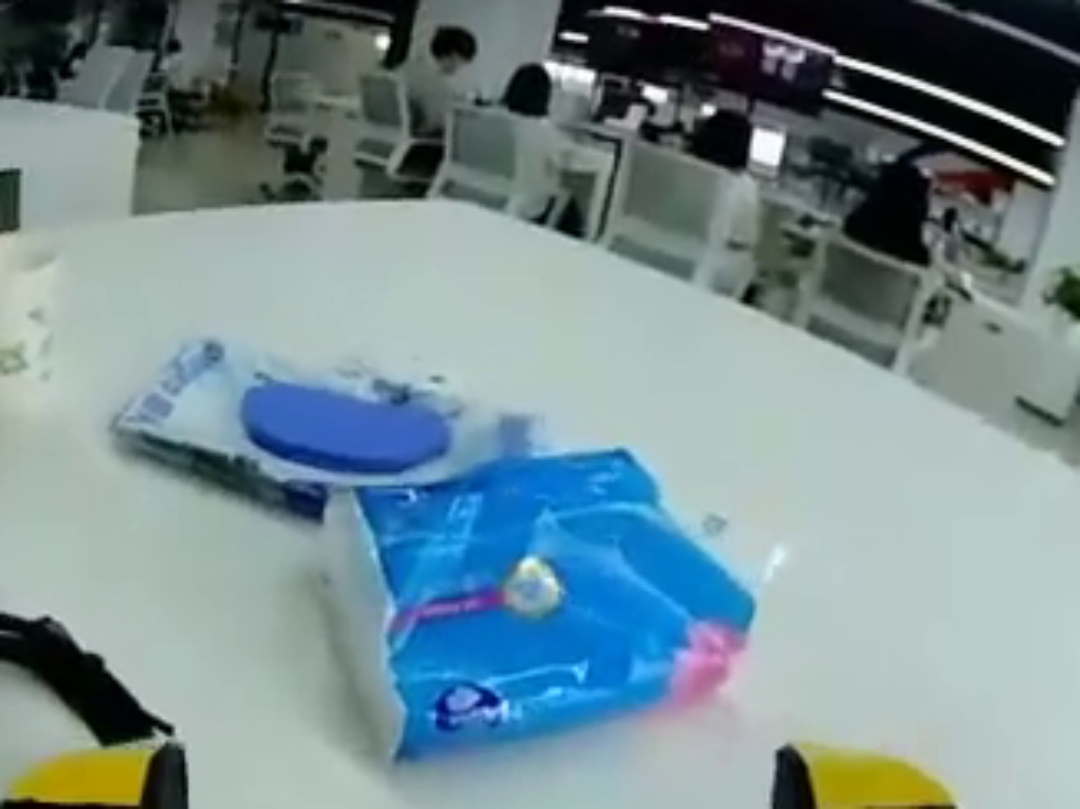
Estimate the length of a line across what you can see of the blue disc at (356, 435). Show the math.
Real size ≈ 10.5 cm
Endpoints: (243, 415), (445, 451)
Size in the image = √((445 - 243)² + (451 - 415)²) = 205 px
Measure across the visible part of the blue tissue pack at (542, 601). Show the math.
Real size ≈ 9.1 cm
Endpoints: (515, 458), (566, 724)
Size in the image = √((566 - 515)² + (724 - 458)²) = 271 px
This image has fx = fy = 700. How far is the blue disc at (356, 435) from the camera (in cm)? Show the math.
Distance = focal length × real size / size in the image = 700 × 10.5 / 205 = 35.9 cm
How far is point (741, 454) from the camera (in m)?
0.461
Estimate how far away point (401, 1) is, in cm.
466.1
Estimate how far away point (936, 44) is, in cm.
379.0
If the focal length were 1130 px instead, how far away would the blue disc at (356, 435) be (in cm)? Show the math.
Distance = focal length × real size / size in the image = 1130 × 10.5 / 205 = 57.9 cm
